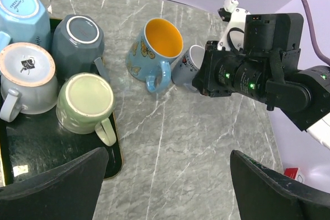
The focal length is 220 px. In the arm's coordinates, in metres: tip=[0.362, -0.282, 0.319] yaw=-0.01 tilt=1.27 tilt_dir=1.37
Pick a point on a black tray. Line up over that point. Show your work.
Black tray: at (20, 154)
Where the gripper would land: (85, 183)
Gap right in the picture: about -0.105 m
Gap up in the picture: about 0.038 m
Picture right, in the arm's axes = (cos(yaw), sin(yaw)) = (cos(-0.01), sin(-0.01)) = (1.000, -0.010)
Picture up, in the arm's axes = (-sin(yaw), cos(yaw)) = (0.010, 1.000)
Move = gap right * picture right + gap up * picture up = -0.105 * (1.000, -0.010) + 0.038 * (0.010, 1.000) = (-0.105, 0.039) m
Target = tip + move = (0.362, -0.282) + (-0.105, 0.039) = (0.257, -0.243) m
Distance to move = sqrt((-0.105)^2 + 0.039^2) = 0.112 m
Lined up already (within 0.02 m)? 0.112 >= 0.02, so no
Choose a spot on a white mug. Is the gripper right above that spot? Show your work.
White mug: at (186, 65)
Where the gripper would land: (85, 183)
Gap right in the picture: about 0.155 m
Gap up in the picture: about 0.251 m
Picture right, in the arm's axes = (cos(yaw), sin(yaw)) = (cos(-0.01), sin(-0.01)) = (1.000, -0.010)
Picture up, in the arm's axes = (-sin(yaw), cos(yaw)) = (0.010, 1.000)
Move = gap right * picture right + gap up * picture up = 0.155 * (1.000, -0.010) + 0.251 * (0.010, 1.000) = (0.158, 0.249) m
Target = tip + move = (0.362, -0.282) + (0.158, 0.249) = (0.520, -0.033) m
Distance to move = sqrt(0.158^2 + 0.249^2) = 0.295 m
Lined up (within 0.02 m)? 0.295 >= 0.02, so no
